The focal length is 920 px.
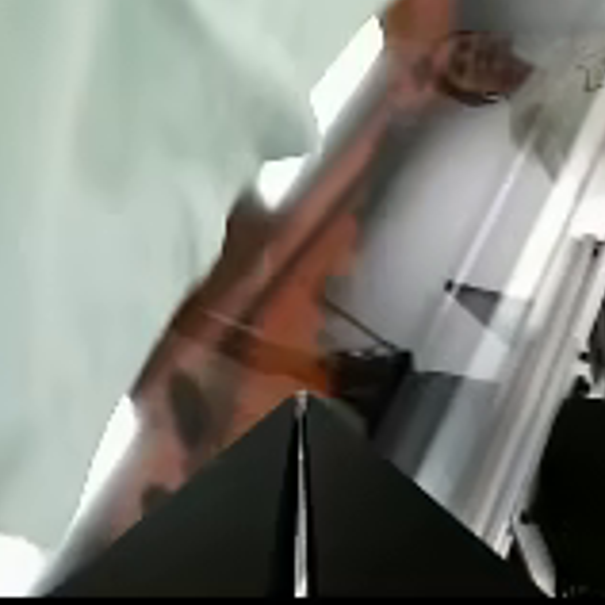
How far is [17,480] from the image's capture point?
10.06 inches

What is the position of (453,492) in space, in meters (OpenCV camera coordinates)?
(0.085, 0.106, 0.518)

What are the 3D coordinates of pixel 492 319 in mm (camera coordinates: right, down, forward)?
(111, 10, 538)

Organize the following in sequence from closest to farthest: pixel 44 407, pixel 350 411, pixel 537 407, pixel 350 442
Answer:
pixel 350 442 → pixel 44 407 → pixel 350 411 → pixel 537 407

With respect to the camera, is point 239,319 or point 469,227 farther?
point 469,227

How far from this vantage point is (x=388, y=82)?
405 millimetres

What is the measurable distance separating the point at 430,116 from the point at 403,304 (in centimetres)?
9.2

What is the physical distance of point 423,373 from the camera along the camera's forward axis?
0.480 m

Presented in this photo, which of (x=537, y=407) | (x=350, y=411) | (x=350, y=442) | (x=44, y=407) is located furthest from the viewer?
(x=537, y=407)

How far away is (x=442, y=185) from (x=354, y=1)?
13.1 centimetres

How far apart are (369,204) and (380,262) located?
31 millimetres

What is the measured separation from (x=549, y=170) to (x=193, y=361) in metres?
0.359

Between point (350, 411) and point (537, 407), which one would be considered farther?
point (537, 407)

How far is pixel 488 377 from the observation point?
0.542 metres

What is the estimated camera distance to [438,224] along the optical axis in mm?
472

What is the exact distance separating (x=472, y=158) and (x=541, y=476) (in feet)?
0.691

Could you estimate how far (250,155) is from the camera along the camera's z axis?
0.322 metres

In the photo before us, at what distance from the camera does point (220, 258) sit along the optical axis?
0.321 metres

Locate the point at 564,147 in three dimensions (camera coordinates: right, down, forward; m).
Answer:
(0.175, -0.104, 0.614)

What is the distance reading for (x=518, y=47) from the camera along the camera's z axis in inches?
20.86

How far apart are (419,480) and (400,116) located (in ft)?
0.608

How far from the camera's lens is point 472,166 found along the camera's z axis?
498mm

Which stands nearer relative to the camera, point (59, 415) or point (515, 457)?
point (59, 415)
